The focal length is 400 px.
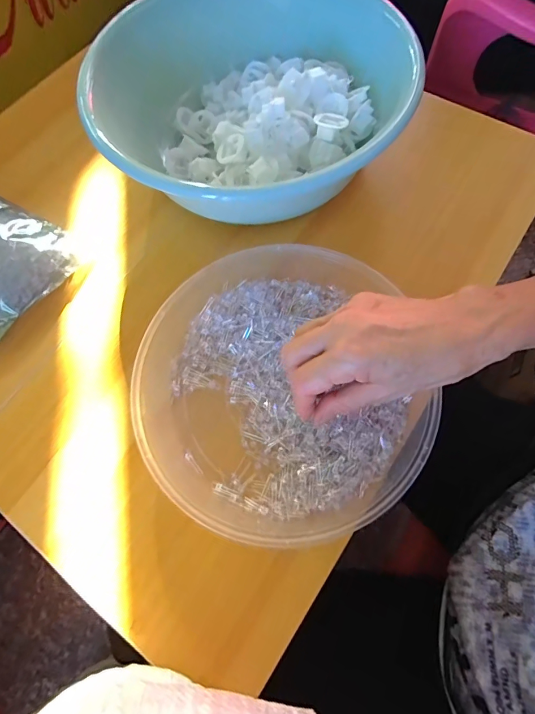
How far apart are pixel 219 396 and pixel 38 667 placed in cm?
75.9

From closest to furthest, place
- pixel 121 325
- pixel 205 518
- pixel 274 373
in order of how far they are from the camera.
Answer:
pixel 205 518, pixel 274 373, pixel 121 325

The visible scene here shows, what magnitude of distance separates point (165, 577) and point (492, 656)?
0.827 ft

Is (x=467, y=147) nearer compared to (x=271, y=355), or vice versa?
(x=271, y=355)

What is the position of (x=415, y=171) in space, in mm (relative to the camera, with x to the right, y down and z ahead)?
(152, -191, 394)

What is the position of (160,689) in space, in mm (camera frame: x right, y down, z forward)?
(-58, 178, 226)

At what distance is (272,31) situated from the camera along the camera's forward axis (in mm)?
421

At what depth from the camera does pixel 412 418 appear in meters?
0.311

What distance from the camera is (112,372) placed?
0.354m

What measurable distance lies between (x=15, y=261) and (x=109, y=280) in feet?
0.290

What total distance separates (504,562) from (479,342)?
211 millimetres

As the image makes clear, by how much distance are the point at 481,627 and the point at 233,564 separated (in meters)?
0.200

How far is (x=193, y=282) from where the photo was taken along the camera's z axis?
0.336m

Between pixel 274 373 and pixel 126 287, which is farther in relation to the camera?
pixel 126 287

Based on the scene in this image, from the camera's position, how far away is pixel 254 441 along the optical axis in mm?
325

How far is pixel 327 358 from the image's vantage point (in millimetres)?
245

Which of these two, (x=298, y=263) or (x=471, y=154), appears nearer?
(x=298, y=263)

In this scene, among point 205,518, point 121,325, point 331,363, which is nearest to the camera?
point 331,363

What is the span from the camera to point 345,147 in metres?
0.387

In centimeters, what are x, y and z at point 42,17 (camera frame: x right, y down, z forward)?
(-44.1, -66.5, 74.6)

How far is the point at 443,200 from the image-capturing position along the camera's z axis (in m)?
0.395

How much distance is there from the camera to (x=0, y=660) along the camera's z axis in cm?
75.7

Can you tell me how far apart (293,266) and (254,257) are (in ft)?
0.117
